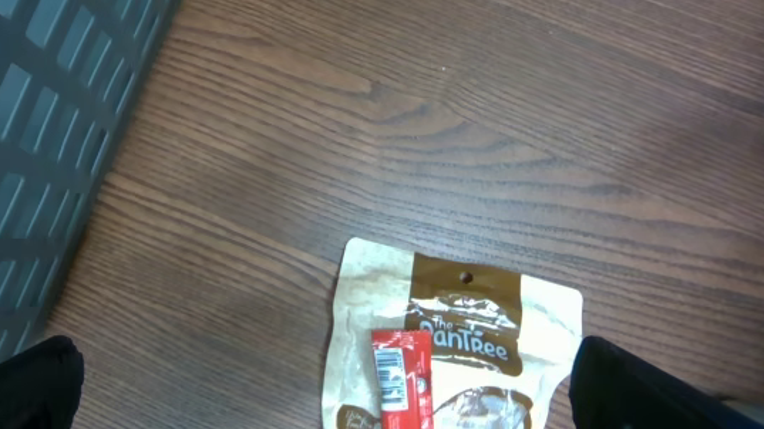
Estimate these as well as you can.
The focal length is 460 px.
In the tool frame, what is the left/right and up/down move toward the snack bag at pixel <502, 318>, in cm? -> 11.1 centimetres to the right / 11.4 centimetres down
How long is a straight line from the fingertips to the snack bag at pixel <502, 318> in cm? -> Around 21.6 centimetres
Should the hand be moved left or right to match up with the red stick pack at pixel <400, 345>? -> Right
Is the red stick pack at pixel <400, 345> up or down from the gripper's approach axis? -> Down
